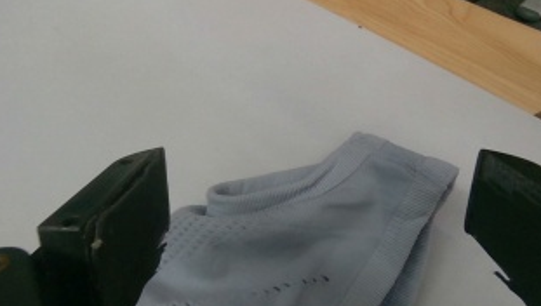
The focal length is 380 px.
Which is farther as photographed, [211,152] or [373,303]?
[211,152]

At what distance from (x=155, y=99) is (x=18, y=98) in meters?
0.106

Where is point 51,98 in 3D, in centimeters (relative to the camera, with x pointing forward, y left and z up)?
(27.6, 15.9, 4.0)

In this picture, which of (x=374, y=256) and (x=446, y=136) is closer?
(x=374, y=256)

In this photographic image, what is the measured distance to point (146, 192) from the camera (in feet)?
0.268

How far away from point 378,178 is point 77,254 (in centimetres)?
14.2

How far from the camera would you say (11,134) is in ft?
0.856

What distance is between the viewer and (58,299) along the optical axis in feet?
0.214

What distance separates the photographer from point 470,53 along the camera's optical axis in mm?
281

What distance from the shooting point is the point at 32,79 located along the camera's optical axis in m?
0.289

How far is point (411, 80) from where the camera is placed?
24.8 centimetres

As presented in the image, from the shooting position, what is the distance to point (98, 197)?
0.071m

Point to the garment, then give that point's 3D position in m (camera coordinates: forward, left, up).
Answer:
(294, 261), at (0.170, -0.011, -0.049)

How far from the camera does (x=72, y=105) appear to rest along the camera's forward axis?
0.270m

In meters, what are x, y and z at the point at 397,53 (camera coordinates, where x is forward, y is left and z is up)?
(0.262, -0.089, 0.070)

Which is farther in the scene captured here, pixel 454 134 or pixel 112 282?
pixel 454 134

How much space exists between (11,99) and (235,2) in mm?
185

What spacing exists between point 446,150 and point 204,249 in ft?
0.485
